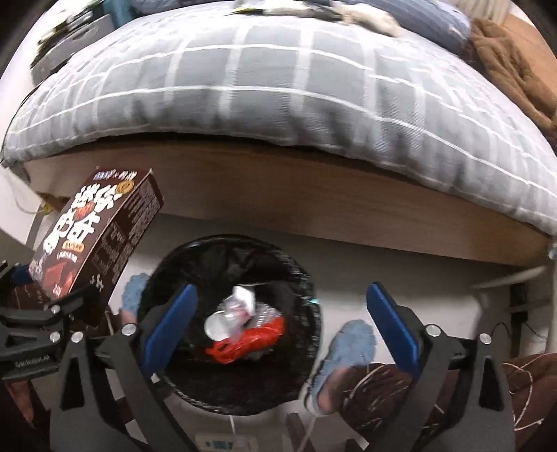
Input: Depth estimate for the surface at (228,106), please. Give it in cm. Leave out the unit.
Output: 12.7
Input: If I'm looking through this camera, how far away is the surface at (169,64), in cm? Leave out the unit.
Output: 11.3
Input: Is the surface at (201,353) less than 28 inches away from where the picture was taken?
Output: Yes.
